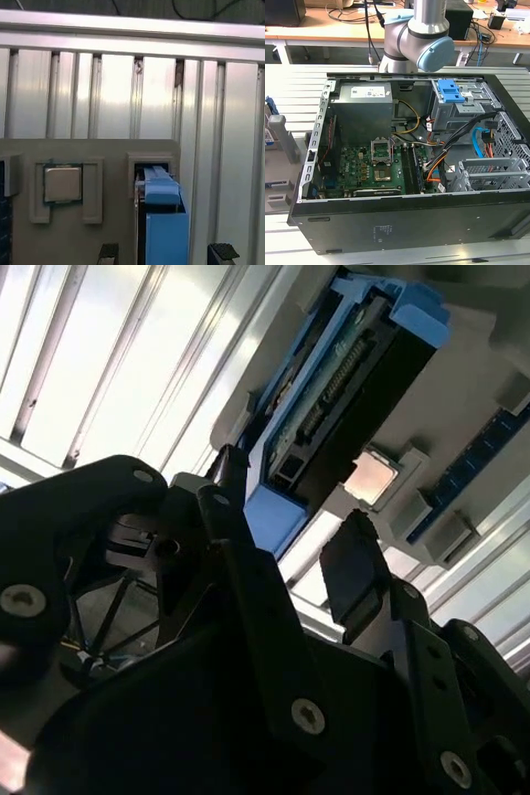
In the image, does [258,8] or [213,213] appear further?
[258,8]

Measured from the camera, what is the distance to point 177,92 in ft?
1.075

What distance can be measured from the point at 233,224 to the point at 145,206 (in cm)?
18.8

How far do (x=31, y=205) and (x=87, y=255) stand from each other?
0.068 metres

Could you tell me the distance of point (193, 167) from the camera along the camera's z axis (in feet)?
1.046

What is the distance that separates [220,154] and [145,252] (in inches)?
7.10

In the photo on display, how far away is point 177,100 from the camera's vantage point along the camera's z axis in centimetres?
32.7

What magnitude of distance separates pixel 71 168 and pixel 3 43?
0.452ft

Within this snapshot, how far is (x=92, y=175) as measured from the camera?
30.3cm

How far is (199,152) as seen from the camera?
0.319 meters

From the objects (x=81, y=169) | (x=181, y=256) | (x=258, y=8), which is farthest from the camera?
(x=258, y=8)

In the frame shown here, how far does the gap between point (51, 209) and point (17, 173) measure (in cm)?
4.5

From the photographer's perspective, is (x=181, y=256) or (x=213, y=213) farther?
(x=213, y=213)

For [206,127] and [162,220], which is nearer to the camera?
[162,220]

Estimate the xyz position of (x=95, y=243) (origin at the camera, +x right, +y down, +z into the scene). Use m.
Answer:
(-0.034, 0.102, 0.309)

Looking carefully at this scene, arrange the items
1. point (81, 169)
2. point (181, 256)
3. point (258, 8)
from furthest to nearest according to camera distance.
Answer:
1. point (258, 8)
2. point (81, 169)
3. point (181, 256)

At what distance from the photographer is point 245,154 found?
318 mm

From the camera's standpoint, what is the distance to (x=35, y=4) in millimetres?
1176

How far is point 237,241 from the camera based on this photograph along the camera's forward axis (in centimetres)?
31.7

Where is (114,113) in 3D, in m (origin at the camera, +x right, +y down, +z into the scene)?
(-0.017, -0.018, 0.321)

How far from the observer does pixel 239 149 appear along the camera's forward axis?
319mm

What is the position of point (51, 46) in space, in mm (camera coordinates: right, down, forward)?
(-77, -82, 322)

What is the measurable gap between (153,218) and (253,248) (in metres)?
0.204
